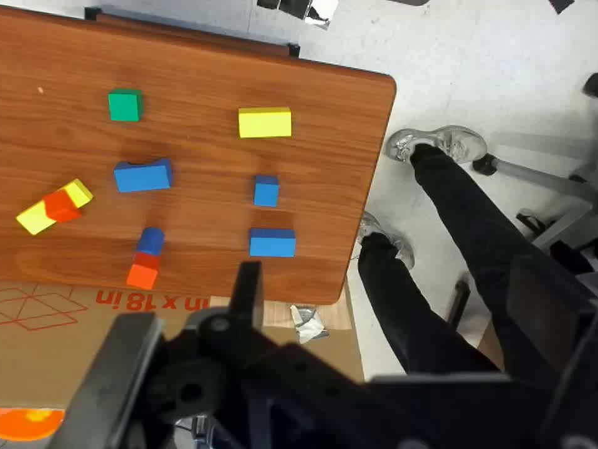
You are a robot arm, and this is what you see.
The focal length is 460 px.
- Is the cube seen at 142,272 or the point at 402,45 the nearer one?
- the cube seen at 142,272
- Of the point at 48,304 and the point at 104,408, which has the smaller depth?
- the point at 104,408
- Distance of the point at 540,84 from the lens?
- around 130.2 centimetres
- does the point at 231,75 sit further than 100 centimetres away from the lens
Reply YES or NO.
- NO
